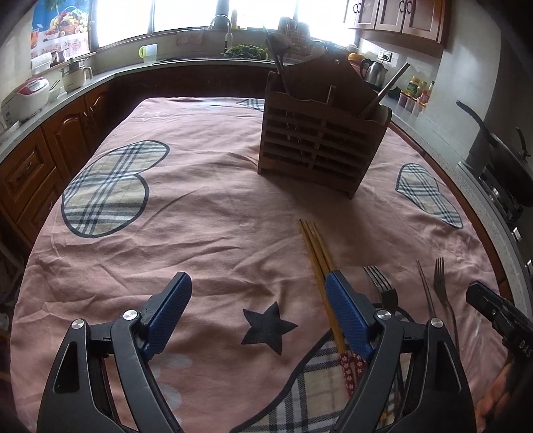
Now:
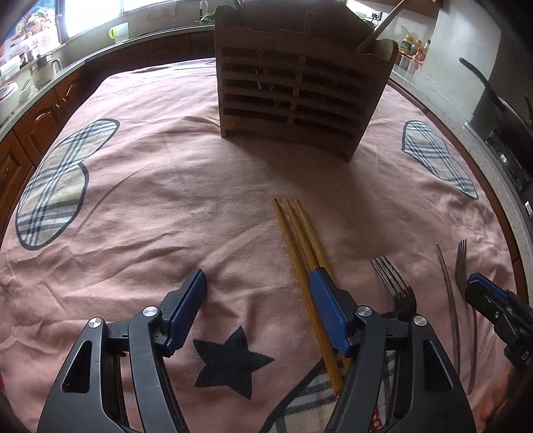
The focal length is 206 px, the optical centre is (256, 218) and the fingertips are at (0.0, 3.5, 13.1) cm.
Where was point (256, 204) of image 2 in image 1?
[286, 224]
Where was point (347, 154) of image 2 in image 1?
[350, 193]
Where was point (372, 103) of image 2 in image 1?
[371, 156]
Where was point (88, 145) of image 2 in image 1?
[140, 160]
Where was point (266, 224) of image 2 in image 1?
[293, 238]
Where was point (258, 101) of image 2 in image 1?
[288, 149]
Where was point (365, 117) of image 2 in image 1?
[365, 166]
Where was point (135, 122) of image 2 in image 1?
[184, 149]
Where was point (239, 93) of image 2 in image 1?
[275, 142]
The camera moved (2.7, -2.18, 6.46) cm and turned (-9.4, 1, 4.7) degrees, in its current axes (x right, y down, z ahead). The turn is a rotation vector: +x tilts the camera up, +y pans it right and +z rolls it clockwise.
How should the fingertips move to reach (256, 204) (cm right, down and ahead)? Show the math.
Same point in image 1: (286, 224)
Lens distortion: small
With the camera's turn undone = (286, 224) rotated by (9.4, -1, -4.7) degrees = (282, 188)
Shift in x = 282 - 256 = 26 px
Pixels from centre = 282 - 256 = 26 px
Depth = (focal length * move right - pixels from centre * move ahead) / shift = (206 * 2.7 - 26 * 6.46) / 26 = (556.2 - 167.96) / 26 = 388.24 / 26 = 14.9 cm
Right of the camera = (x - centre x) * depth / focal length = (256 - 256) * 14.9 / 206 = 0.0 cm
Down from the camera = (y - centre y) * depth / focal length = (204 - 218) * 14.9 / 206 = -1.0 cm
From the fingertips = (right, down, depth) - fingertips = (0.0, -1.0, 14.9) - (0.0, 3.5, 13.1) = (0.0, -4.5, 1.8) cm
Would closing now pinch that exact spot? no
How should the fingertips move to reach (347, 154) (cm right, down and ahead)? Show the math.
Same point in image 1: (350, 193)
Lens distortion: too large to triangulate
Estimated depth ~ 19.2 cm
Right of the camera ~ 9.5 cm
Down from the camera ~ -6.6 cm
From the fingertips = (right, down, depth) - fingertips = (9.5, -6.6, 19.2) - (0.0, 3.5, 13.1) = (9.5, -10.1, 6.1) cm
Would closing now pinch that exact spot? no
